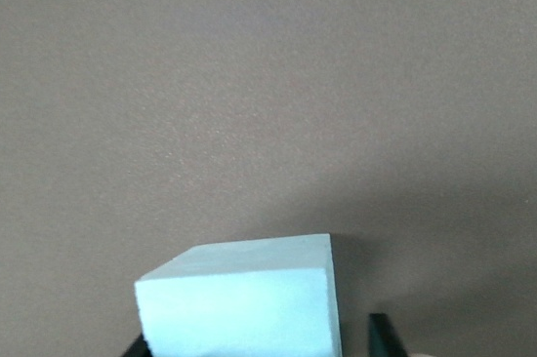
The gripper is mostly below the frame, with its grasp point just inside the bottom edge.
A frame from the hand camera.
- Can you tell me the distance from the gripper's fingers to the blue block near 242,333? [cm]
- The gap from the gripper tips to the blue block near 242,333 is around 5.3 centimetres.
